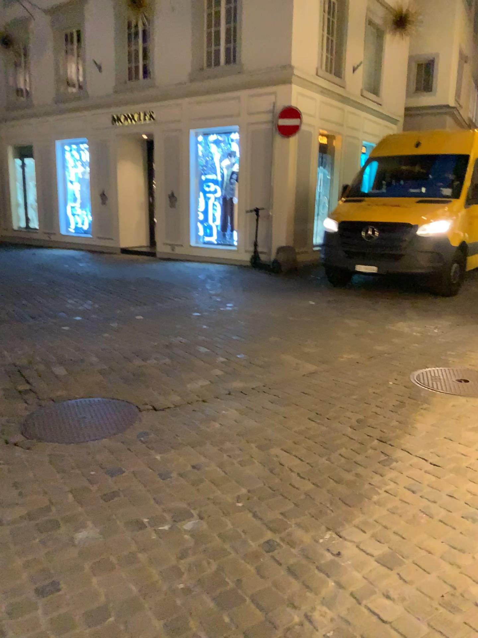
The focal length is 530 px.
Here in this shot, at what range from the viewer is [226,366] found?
4.39 meters

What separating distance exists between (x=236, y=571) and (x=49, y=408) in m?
2.06

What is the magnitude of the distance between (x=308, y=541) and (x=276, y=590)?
0.32 m

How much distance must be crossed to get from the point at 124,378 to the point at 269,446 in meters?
1.56

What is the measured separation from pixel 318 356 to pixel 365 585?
291 centimetres

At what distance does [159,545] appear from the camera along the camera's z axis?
81.8 inches

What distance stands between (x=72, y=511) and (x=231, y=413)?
1.32 metres

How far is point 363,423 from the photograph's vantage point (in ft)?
10.6

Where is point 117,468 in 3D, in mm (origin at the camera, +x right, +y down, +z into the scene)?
(-624, 807, 2721)

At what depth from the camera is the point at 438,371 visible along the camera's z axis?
4273 millimetres

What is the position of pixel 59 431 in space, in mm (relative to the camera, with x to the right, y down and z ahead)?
(-1082, 723, 3203)

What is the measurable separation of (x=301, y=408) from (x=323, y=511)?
1.21m

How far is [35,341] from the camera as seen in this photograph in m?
4.94

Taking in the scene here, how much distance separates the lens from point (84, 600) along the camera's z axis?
1.78m

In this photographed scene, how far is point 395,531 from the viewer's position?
216cm

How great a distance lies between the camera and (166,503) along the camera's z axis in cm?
238

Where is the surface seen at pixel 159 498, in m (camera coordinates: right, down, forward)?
(-0.36, 0.86, 2.43)

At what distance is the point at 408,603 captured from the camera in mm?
1765
